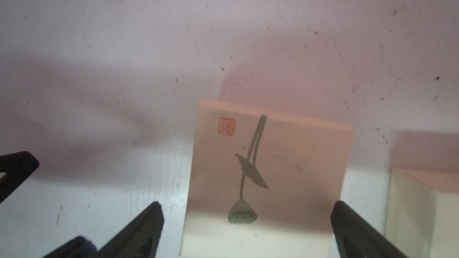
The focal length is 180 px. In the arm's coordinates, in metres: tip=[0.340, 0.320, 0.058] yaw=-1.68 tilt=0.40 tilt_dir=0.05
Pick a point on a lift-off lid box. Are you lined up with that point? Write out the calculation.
Lift-off lid box: at (265, 180)
Spot straight below the gripper: (249, 207)
Offset right in the image: about 0.009 m
Offset up in the image: about 0.014 m
Image right, in the arm's axes = (cos(yaw), sin(yaw)) = (cos(-1.68), sin(-1.68)) = (-0.109, -0.994)
Image up, in the arm's axes = (-sin(yaw), cos(yaw)) = (0.994, -0.109)
Move = offset right * image right + offset up * image up = 0.009 * (-0.109, -0.994) + 0.014 * (0.994, -0.109) = (0.013, -0.010) m
Target = tip + move = (0.340, 0.320) + (0.013, -0.010) = (0.353, 0.310) m
Length of the move = sqrt(0.013^2 + (-0.010)^2) = 0.016 m
Lined up (within 0.02 m)? 0.016 < 0.02, so yes
